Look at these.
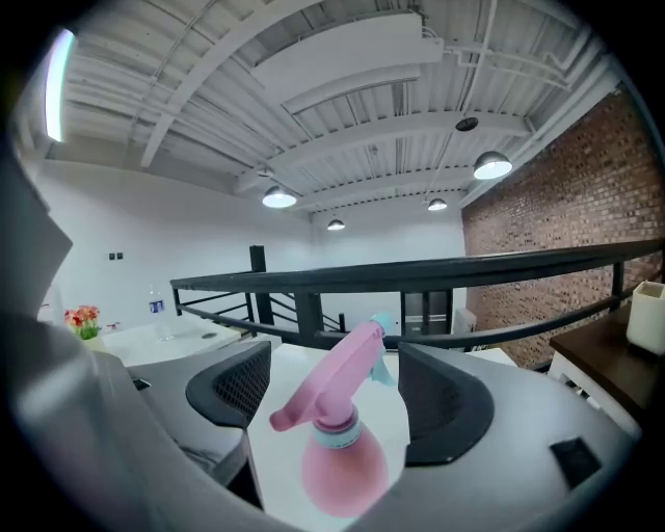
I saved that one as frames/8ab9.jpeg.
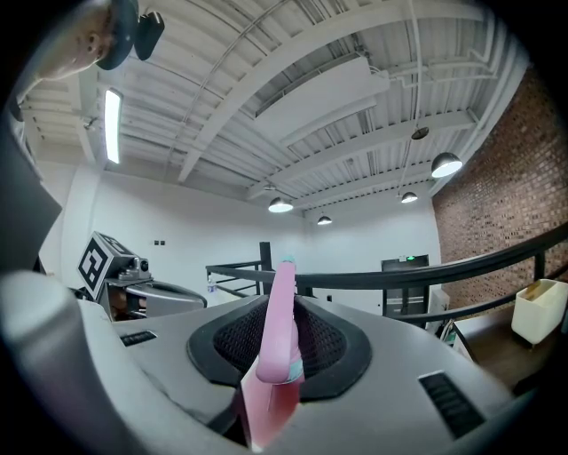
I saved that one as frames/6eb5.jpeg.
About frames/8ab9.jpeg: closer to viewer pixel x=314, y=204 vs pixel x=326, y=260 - Pixel x=314, y=204.
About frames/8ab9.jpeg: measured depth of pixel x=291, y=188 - 4.29 metres.
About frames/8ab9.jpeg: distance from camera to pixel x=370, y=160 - 3.27 metres.
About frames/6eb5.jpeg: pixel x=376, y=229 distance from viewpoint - 4.85 metres.
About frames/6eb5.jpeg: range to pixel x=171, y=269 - 2.65 metres.
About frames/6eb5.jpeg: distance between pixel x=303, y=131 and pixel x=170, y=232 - 3.69 metres.
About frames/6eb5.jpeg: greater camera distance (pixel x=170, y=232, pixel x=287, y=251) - Pixel x=287, y=251.
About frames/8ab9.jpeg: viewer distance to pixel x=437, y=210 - 4.78 metres.
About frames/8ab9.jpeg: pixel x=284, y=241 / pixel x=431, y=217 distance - 5.05 metres.
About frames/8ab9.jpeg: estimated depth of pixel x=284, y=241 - 4.82 metres.
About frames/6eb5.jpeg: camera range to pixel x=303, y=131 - 1.98 metres.
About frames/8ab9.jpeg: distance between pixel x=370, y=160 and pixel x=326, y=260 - 3.78 metres.
